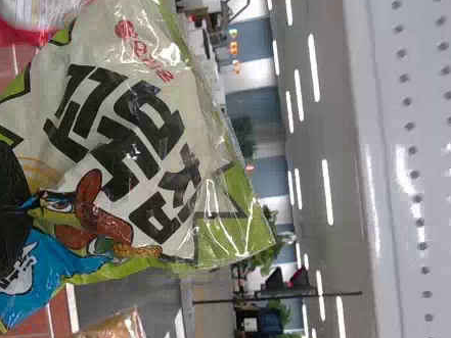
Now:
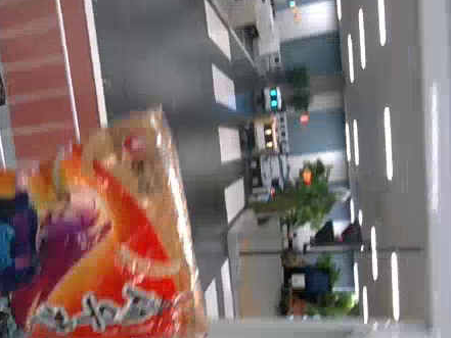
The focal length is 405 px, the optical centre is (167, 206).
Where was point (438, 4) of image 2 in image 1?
[384, 229]
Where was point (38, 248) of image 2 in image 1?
out of view
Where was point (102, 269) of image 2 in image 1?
out of view
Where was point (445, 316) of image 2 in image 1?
out of view
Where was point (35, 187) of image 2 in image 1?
out of view
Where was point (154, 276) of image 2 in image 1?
out of view
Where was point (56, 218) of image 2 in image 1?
out of view
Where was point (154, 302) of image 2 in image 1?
out of view
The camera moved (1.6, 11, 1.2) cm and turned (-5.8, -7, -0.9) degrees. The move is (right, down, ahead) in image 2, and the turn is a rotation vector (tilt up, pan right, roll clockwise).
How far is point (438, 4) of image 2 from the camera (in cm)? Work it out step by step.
In image 1: (384, 229)
Lens distortion: small
With the camera's turn undone = (384, 229) rotated by (5.8, 7, 0.9) degrees = (452, 192)
Parallax in y = 192 − 4 = 188 px
Pixels from centre = 192 − 206 = -14 px
Depth = (focal length × move down − pixels from centre × move ahead) ÷ parallax = (405 × 11 − (-14) × 1.2) ÷ 188 = (4455 − (-16.8)) ÷ 188 = 4471.8 ÷ 188 = 23.8 cm
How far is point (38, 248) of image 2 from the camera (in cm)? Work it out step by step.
In image 1: out of view, so can't triangulate
Depth by eye ≈ 26.0 cm
